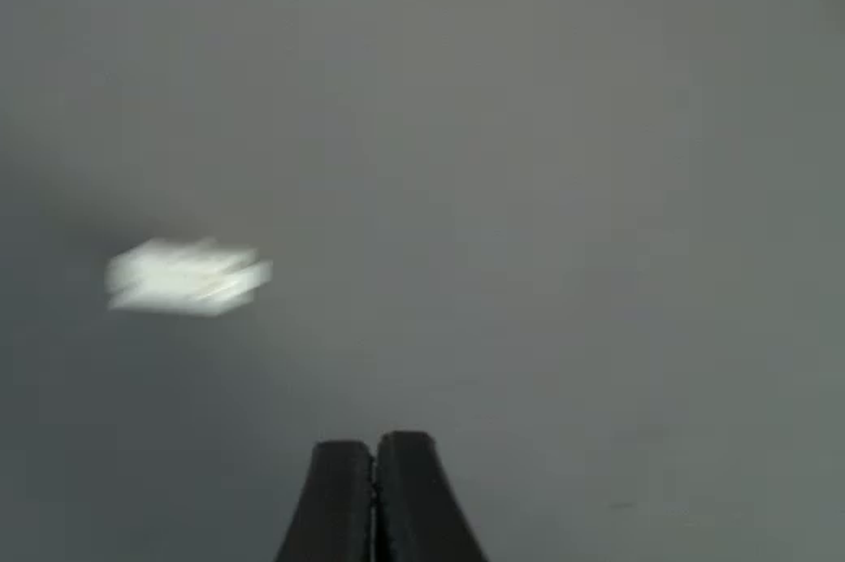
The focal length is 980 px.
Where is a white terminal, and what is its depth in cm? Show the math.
Location: (203, 278)
Opposite edges: (106, 275), (268, 280)
Size in pixels = sqrt((268 - 106)**2 + (280 - 275)**2) = 162 px
Actual size ~ 4.1 cm
Depth = focal length * actual size / size in pixels = 980 * 4.1 / 162 = 24.8 cm
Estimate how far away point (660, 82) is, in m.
0.246
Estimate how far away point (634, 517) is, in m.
0.255
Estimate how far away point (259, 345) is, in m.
0.249
